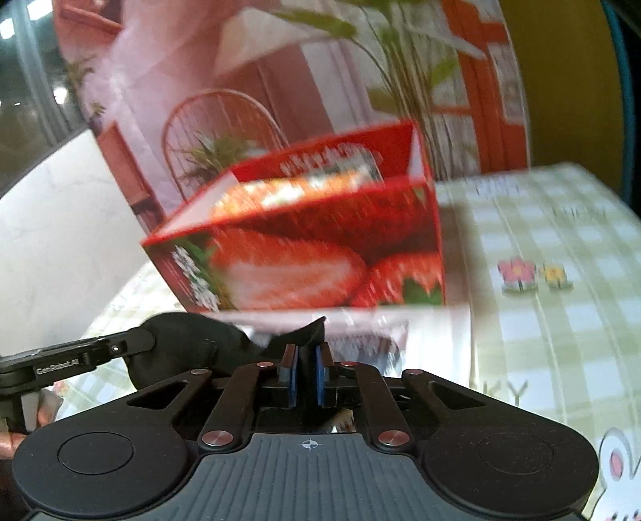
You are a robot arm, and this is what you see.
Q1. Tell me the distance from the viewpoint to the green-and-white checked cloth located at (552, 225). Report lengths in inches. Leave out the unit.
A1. 10.8

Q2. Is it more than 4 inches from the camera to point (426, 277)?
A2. Yes.

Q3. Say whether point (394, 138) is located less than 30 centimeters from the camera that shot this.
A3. No.

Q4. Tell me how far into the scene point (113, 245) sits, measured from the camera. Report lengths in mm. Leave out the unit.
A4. 1082

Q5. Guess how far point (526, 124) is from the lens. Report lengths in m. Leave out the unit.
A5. 0.389

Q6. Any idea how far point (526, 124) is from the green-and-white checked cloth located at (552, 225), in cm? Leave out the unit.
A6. 26.6

